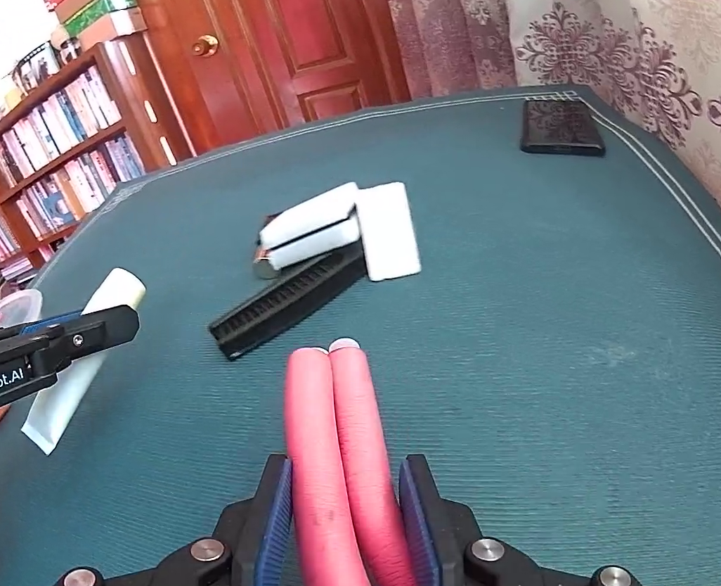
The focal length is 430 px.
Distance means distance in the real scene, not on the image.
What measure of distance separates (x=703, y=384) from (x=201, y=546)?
203 mm

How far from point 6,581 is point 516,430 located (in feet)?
0.950

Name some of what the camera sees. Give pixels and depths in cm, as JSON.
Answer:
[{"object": "folded pink foam roller", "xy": [350, 485], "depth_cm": 11.0}]

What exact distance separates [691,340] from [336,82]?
1.200 metres

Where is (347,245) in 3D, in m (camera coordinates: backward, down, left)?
(-0.268, -0.029, 0.008)

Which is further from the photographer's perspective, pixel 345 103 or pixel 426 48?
pixel 345 103

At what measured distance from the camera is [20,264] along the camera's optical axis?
1.469 m

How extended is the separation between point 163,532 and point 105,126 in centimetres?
138.5

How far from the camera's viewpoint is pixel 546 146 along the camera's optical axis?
340mm

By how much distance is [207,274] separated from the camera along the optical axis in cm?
32.3

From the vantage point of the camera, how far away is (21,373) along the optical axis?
4.42 inches

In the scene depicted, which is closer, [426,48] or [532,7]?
[532,7]

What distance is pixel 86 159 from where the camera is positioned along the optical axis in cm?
121.0

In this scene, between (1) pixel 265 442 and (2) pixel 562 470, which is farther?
(1) pixel 265 442

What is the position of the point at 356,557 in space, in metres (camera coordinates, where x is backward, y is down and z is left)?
(-0.090, 0.063, 0.000)

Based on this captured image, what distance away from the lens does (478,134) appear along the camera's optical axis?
410 mm

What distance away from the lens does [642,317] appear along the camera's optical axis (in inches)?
7.27

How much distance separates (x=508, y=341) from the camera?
0.197 metres
